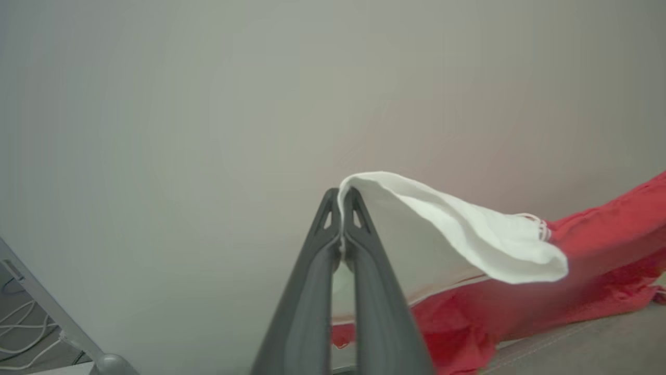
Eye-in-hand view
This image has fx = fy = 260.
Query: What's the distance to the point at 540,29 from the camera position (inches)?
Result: Roughly 10.4in.
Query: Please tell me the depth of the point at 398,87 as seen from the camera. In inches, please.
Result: Somewhere near 10.4in.
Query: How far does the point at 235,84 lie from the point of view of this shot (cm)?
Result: It's about 26.5cm away.
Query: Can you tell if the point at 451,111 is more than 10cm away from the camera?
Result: yes
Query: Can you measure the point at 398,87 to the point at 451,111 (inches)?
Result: 2.7in
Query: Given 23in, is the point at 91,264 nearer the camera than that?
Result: yes
